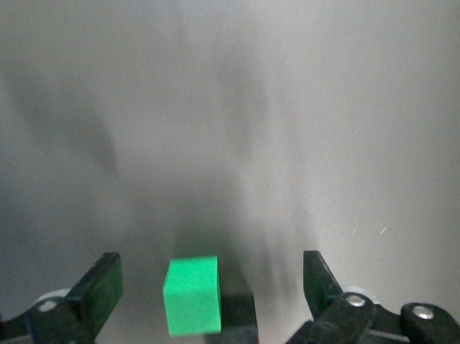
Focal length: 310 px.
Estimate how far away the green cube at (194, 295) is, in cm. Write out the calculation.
Real size ≈ 3.4 cm
Edge pixels: (164, 298), (219, 294)
Size in the image = √((219 - 164)² + (298 - 294)²) = 55 px
Depth = focal length × real size / size in the image = 310 × 3.4 / 55 = 19.2 cm
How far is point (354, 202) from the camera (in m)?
0.231
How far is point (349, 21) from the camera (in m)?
0.203
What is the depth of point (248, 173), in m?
0.223
